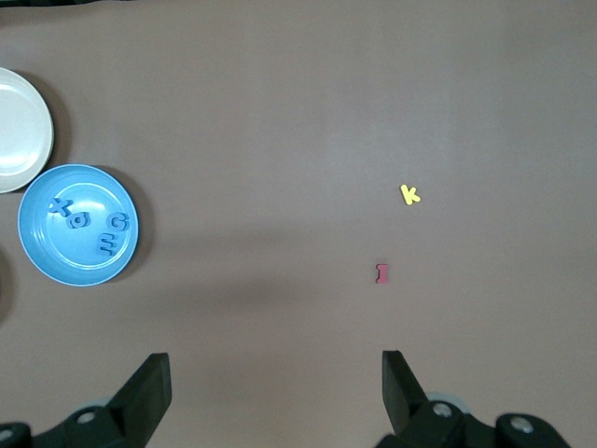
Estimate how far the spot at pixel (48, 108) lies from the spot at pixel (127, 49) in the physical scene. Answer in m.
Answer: 0.158
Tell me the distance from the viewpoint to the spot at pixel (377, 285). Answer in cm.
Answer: 59.4
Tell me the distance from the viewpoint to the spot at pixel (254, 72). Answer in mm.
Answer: 571
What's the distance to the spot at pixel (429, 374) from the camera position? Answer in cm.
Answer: 60.6
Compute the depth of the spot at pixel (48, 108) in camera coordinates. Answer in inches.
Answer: 22.4
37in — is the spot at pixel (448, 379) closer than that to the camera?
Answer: Yes.
